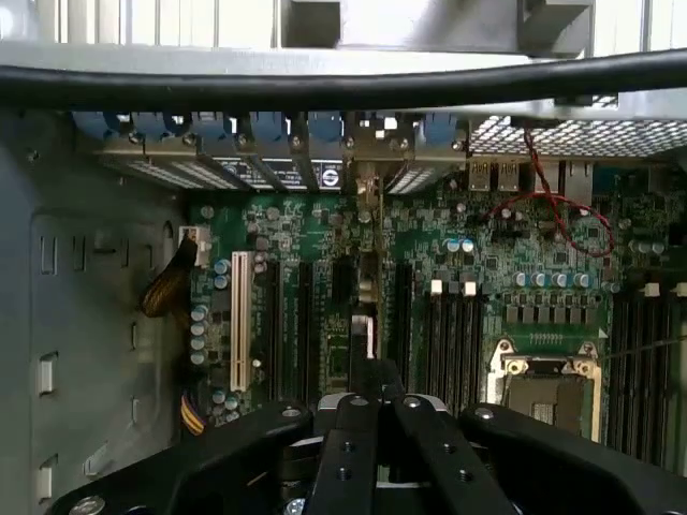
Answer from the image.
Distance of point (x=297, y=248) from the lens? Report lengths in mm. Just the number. 271
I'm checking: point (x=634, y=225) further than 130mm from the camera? Yep
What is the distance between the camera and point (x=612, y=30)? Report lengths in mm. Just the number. 291
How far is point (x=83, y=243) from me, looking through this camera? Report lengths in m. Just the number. 0.169
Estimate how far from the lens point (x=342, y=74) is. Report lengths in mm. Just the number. 116
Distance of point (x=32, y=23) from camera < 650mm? Yep
